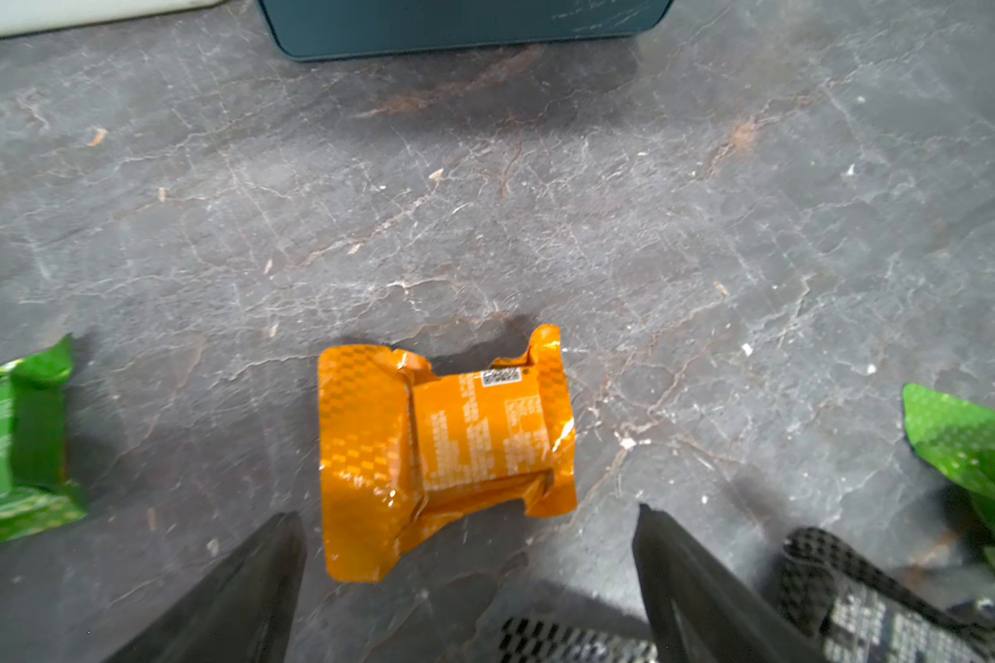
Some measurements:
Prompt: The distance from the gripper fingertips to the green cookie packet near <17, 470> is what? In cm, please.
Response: ~12.7 centimetres

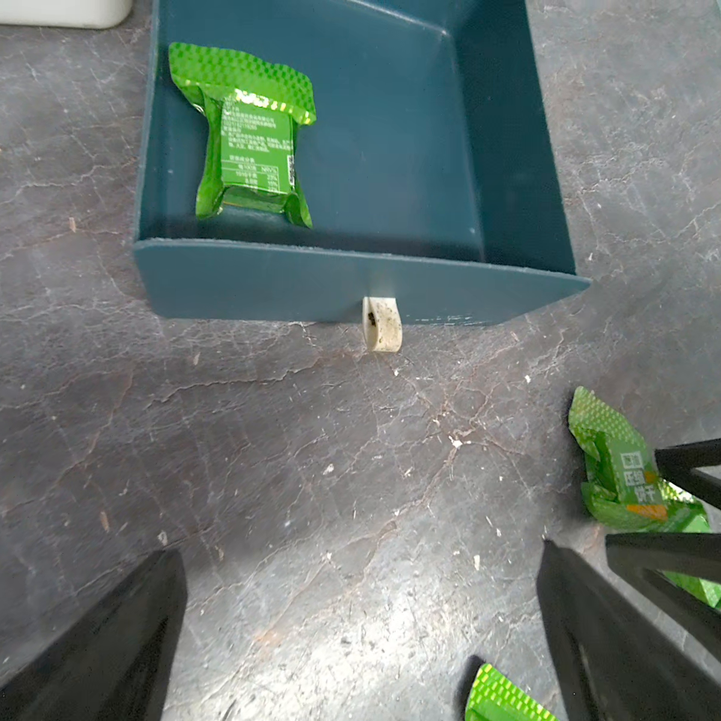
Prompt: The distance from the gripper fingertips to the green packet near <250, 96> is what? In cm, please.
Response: ~20.1 centimetres

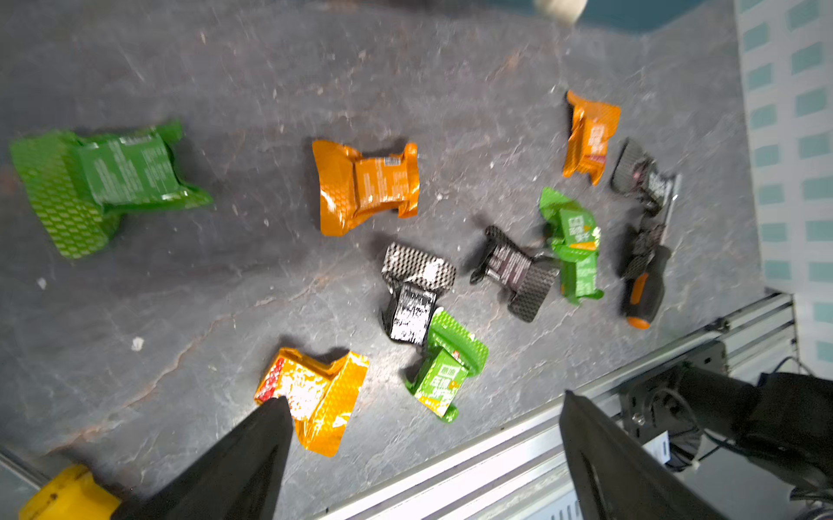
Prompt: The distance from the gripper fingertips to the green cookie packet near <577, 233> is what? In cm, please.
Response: ~24.8 centimetres

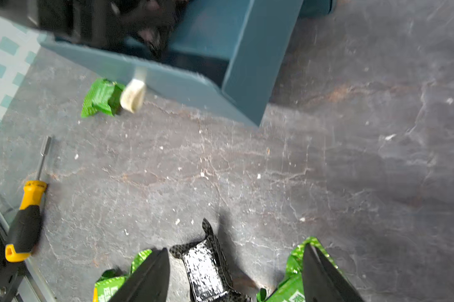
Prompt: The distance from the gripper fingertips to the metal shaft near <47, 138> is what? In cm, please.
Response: ~43.1 centimetres

